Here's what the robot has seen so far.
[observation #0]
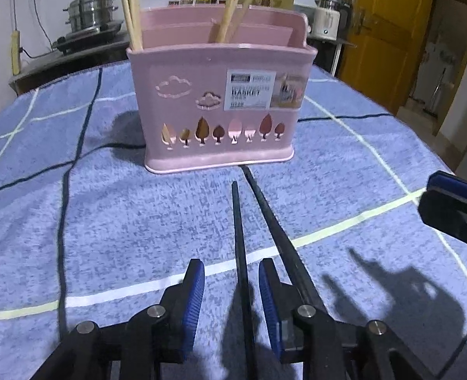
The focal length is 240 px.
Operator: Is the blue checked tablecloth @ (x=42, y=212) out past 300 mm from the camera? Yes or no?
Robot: no
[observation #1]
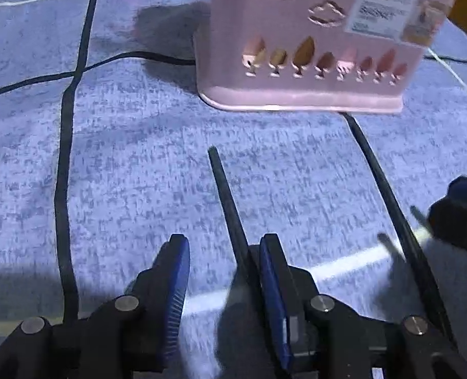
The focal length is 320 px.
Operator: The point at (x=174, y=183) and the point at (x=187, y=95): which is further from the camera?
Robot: the point at (x=187, y=95)
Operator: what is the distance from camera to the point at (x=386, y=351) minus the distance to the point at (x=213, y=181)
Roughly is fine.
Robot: -79 mm
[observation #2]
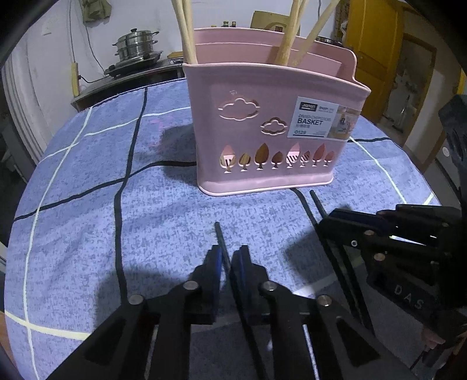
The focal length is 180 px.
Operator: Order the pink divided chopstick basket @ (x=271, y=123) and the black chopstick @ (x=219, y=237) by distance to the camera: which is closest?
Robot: the pink divided chopstick basket
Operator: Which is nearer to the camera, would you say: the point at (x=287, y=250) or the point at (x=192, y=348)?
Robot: the point at (x=192, y=348)
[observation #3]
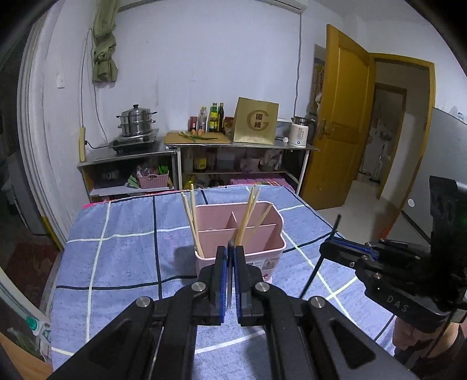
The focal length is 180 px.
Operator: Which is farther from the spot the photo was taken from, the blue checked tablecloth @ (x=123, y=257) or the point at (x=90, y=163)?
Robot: the point at (x=90, y=163)
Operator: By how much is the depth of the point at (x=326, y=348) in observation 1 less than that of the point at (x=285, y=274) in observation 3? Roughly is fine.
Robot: 285 mm
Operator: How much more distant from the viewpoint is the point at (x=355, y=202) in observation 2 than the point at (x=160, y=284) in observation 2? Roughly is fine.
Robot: 47 mm
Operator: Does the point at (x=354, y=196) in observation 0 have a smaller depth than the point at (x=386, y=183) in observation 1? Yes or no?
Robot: no
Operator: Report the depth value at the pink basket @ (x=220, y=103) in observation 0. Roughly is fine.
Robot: 177 mm
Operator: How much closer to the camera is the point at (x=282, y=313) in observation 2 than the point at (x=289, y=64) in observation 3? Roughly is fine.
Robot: 1208 mm
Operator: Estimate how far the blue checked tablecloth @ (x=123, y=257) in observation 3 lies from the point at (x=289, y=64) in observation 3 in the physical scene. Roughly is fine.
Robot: 1900 mm
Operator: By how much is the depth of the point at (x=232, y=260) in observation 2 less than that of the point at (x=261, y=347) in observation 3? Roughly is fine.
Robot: 99 mm
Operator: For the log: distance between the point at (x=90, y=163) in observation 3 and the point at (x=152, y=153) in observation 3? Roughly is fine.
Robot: 462 mm
